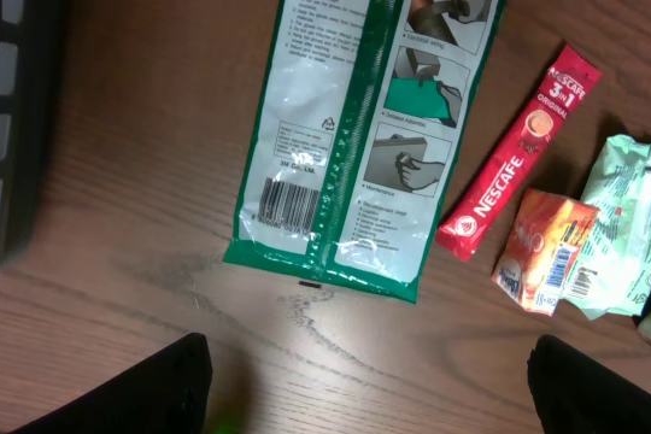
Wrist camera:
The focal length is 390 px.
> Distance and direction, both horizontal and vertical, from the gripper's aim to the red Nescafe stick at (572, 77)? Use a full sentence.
Along its own axes, the gripper should go toward the red Nescafe stick by 13.5 cm right and 4.2 cm up.
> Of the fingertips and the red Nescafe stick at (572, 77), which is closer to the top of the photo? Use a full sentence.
The red Nescafe stick at (572, 77) is nearer the top of the photo than the fingertips.
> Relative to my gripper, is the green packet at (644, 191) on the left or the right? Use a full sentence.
The green packet at (644, 191) lies to the gripper's right.
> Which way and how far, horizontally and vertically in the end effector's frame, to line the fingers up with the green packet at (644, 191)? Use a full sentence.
The alignment correction needed for the green packet at (644, 191) in the end effector's frame is 18.9 cm right and 2.8 cm down.
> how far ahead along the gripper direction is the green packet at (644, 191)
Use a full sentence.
To be level with the green packet at (644, 191), the gripper must still advance 17.5 cm.
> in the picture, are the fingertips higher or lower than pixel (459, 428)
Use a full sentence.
In the picture, the fingertips appear higher than pixel (459, 428).
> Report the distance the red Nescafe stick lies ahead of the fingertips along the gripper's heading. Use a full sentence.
Counting only the direction the gripper points, the red Nescafe stick is ahead of the jaw tips by 20.1 cm.
